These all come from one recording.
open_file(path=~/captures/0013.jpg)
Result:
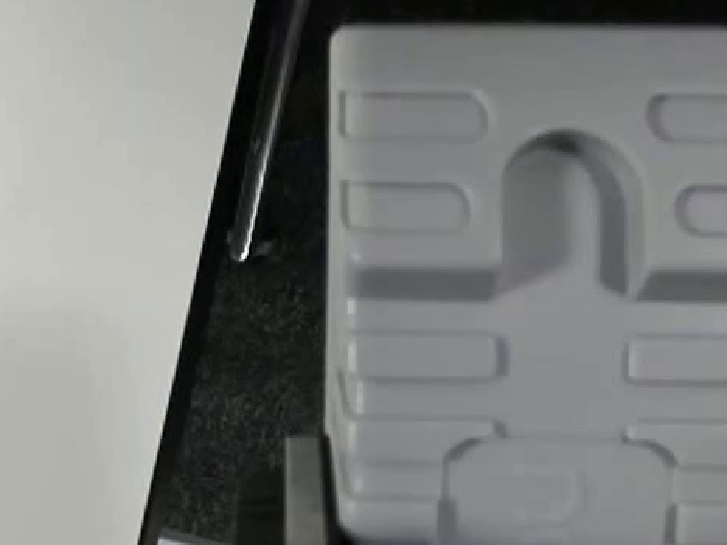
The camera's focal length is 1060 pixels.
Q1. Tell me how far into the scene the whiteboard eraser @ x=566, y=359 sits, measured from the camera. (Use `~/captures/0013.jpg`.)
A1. Approx. 13.6 centimeters

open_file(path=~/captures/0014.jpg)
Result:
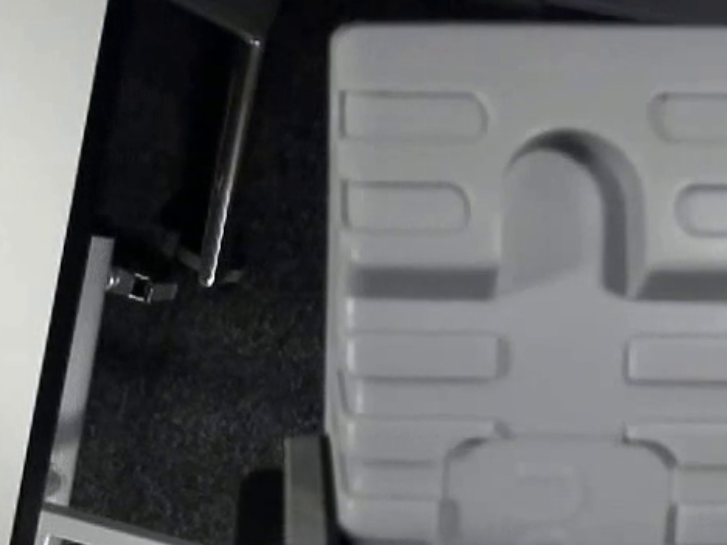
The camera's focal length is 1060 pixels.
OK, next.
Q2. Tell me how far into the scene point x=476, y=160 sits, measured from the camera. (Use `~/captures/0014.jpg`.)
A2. Approx. 13.3 centimeters

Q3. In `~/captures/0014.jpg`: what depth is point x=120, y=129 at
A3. Approx. 118.6 centimeters

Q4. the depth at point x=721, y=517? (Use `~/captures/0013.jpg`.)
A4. Approx. 13.7 centimeters

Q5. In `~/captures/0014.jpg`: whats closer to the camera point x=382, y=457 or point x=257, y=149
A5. Point x=382, y=457

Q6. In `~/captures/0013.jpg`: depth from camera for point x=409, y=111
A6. Approx. 13.4 centimeters

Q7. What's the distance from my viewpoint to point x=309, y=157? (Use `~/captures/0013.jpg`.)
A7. Approx. 106.9 centimeters

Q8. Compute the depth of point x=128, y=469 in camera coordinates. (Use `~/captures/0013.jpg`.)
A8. Approx. 34.5 centimeters

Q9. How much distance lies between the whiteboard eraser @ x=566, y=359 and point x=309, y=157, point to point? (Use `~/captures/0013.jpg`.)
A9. Approx. 94.4 centimeters

